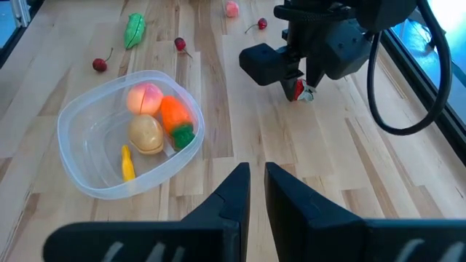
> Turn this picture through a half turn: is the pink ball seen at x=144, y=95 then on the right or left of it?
right
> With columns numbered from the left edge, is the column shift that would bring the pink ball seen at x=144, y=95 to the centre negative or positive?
positive
